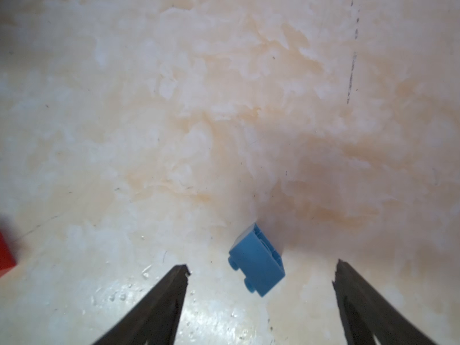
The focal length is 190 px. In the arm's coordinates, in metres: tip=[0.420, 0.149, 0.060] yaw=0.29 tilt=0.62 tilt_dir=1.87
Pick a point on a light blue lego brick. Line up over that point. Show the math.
Light blue lego brick: at (254, 254)
Going straight down, the gripper lands at: (260, 268)
Gap right in the picture ≈ -0.004 m
Gap up in the picture ≈ 0.007 m
Picture right, in the arm's axes = (cos(yaw), sin(yaw)) = (cos(0.29), sin(0.29)) = (0.958, 0.286)
Picture up, in the arm's axes = (-sin(yaw), cos(yaw)) = (-0.286, 0.958)
Move = gap right × picture right + gap up × picture up = -0.004 × (0.958, 0.286) + 0.007 × (-0.286, 0.958) = (-0.006, 0.006) m
New position = tip + move = (0.420, 0.149) + (-0.006, 0.006) = (0.414, 0.155) m
Length of the move = √((-0.006)² + 0.006²) = 0.008 m
Already lined up (within 0.02 m)? 0.008 < 0.02, so yes
